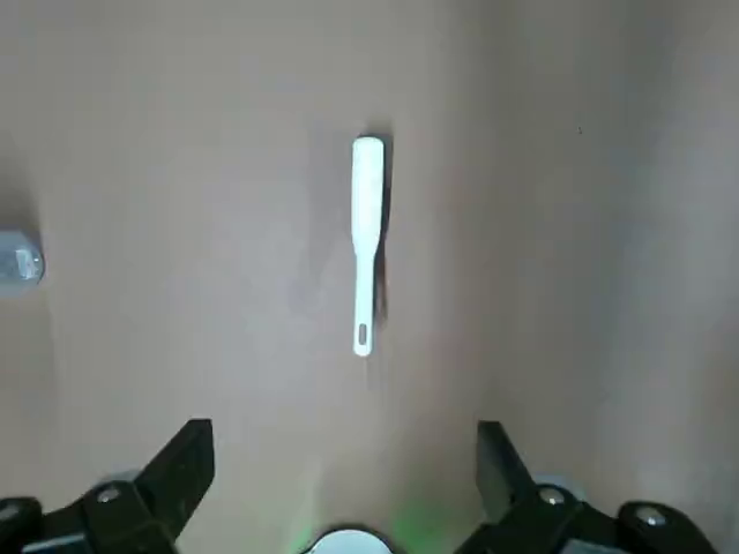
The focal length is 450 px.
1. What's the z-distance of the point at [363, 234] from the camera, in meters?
about 0.580 m
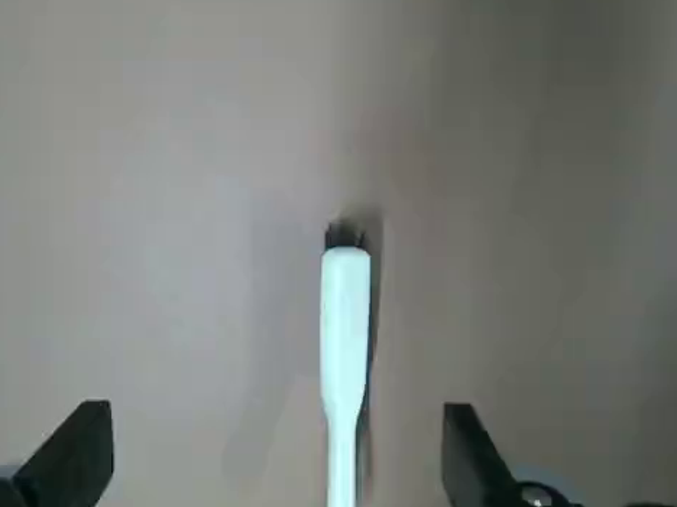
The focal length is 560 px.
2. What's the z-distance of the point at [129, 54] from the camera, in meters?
about 0.441 m
